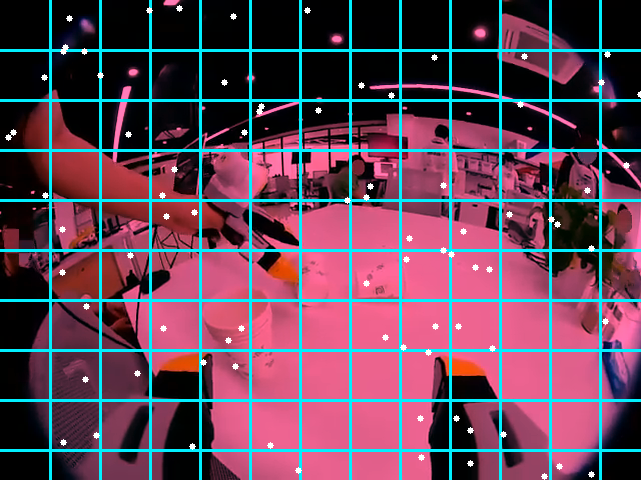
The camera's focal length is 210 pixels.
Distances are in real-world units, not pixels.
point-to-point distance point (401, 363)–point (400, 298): 154 mm
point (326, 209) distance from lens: 1145 mm
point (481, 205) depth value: 2084 mm
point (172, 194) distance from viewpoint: 229 mm
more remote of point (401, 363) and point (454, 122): Point (454, 122)
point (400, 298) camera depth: 370 mm
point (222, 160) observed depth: 216 mm
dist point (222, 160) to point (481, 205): 2911 mm
